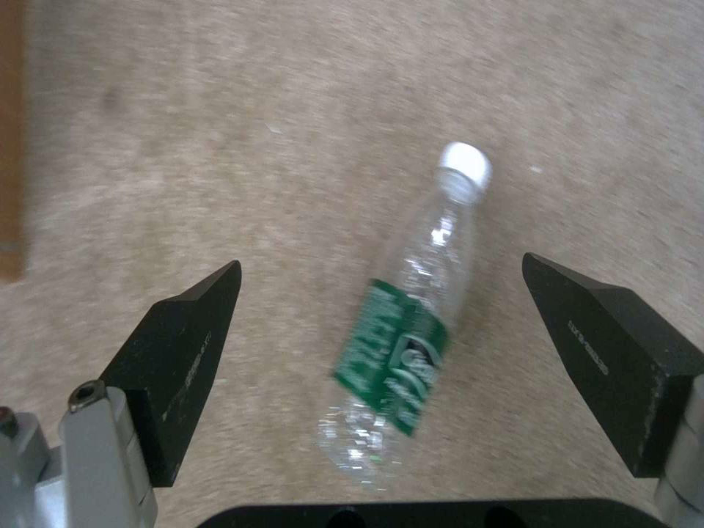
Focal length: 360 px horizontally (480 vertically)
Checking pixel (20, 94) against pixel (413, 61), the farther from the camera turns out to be pixel (20, 94).
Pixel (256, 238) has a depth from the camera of 11.1 inches.
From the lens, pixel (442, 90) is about 10.7 inches away.
